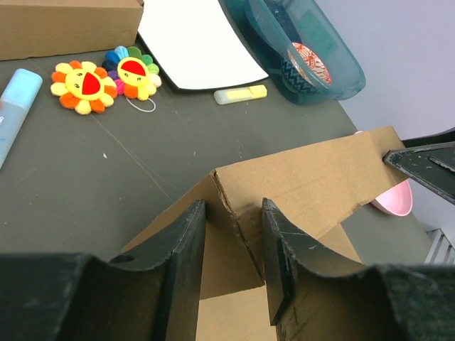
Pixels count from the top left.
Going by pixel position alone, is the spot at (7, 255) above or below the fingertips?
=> In the camera image, the spot at (7, 255) is below the fingertips.
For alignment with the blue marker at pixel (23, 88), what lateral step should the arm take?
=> The side-to-side move that centers the gripper on the blue marker at pixel (23, 88) is 0.206 m left.
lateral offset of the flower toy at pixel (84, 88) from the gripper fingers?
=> The lateral move that lines the hand up with the flower toy at pixel (84, 88) is 0.164 m left.
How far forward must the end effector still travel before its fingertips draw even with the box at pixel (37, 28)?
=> Moving straight along its axis, the tool tip reaches the level of the box at pixel (37, 28) after 0.211 m.
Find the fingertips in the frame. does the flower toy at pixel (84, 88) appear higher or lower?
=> The flower toy at pixel (84, 88) is higher in the frame.
